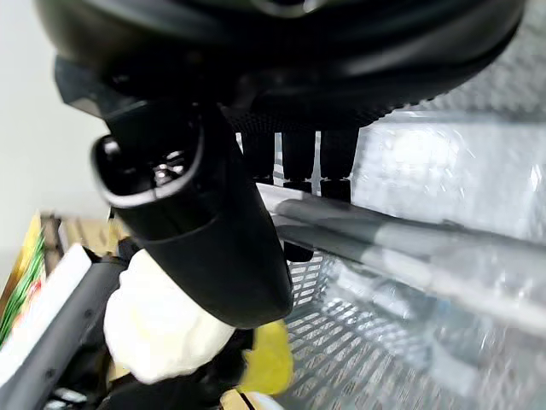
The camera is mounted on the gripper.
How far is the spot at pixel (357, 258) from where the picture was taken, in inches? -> around 3.7 inches
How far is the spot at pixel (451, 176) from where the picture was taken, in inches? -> around 10.3 inches
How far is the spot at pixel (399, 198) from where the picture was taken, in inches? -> around 11.8 inches
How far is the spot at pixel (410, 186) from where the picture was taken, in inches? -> around 11.4 inches
